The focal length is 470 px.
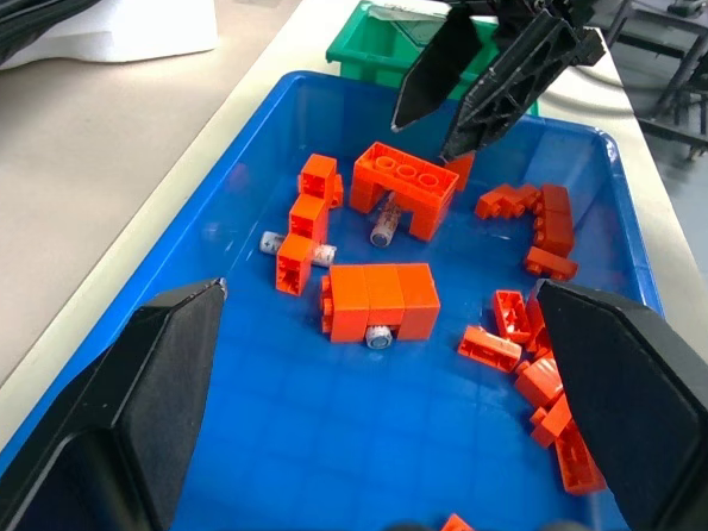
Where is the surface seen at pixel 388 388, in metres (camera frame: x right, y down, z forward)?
(0.017, 0.062, 0.235)

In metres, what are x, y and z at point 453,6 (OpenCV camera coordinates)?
(0.057, -0.148, 0.271)

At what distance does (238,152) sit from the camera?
26.9cm

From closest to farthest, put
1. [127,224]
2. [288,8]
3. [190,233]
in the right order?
1. [190,233]
2. [127,224]
3. [288,8]

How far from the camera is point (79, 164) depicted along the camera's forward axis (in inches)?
13.42

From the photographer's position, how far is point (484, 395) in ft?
0.78

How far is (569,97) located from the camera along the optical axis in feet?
1.61

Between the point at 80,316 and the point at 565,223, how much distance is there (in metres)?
0.30

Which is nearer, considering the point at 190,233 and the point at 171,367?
the point at 171,367

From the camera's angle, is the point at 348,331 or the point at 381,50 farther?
the point at 381,50

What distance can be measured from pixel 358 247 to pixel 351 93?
115 millimetres

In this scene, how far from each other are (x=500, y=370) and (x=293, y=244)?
0.419 ft

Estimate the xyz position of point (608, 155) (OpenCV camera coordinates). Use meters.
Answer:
(0.161, -0.069, 0.301)

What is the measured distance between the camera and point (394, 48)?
42.8 centimetres

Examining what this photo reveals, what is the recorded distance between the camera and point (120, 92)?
41.2cm

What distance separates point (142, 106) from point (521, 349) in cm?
35.7

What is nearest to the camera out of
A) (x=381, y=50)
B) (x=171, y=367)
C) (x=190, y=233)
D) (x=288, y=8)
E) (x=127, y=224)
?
(x=171, y=367)

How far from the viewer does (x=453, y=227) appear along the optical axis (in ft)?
1.04

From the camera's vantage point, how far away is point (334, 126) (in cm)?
35.2

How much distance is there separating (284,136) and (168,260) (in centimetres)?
15.4

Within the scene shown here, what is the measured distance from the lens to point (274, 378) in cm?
23.3

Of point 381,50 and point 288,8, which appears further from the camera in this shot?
point 288,8

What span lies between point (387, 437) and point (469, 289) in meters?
0.10
